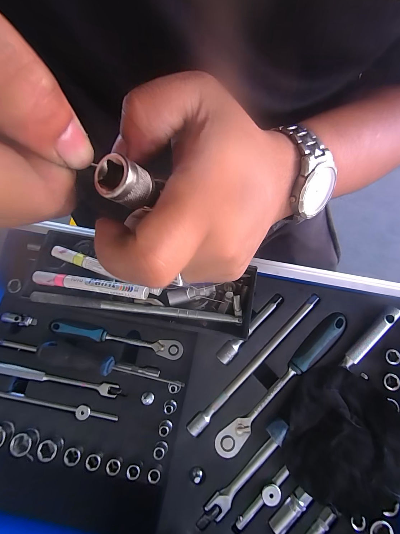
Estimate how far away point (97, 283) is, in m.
0.285
